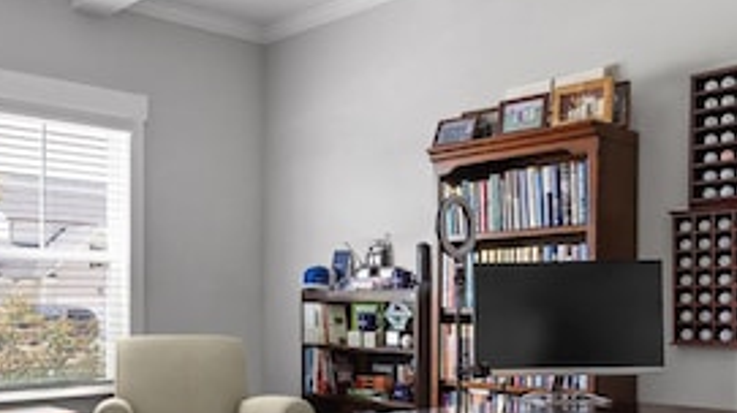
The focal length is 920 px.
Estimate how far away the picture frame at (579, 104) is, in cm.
371.7
